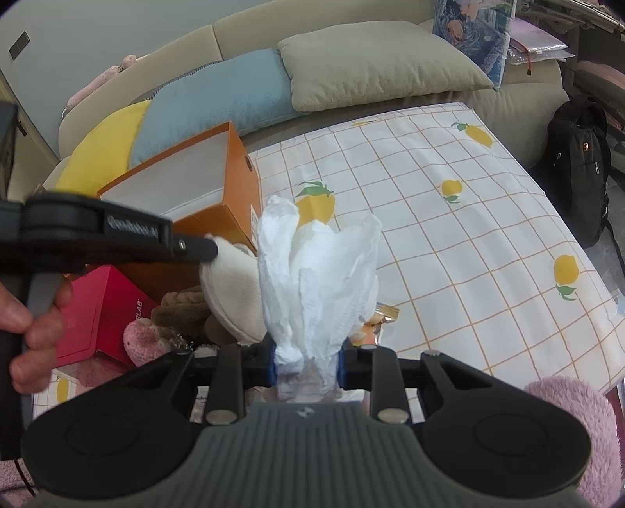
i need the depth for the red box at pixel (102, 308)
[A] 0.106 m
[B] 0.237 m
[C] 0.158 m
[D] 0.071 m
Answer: [B] 0.237 m
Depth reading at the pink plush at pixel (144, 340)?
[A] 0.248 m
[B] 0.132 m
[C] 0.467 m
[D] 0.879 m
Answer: [A] 0.248 m
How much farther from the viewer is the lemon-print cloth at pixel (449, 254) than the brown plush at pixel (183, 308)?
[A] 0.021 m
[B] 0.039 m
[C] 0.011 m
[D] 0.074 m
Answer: [B] 0.039 m
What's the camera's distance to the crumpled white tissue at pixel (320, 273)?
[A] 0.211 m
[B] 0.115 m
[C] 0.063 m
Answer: [B] 0.115 m
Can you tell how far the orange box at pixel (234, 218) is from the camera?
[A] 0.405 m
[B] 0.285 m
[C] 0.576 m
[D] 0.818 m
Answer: [B] 0.285 m
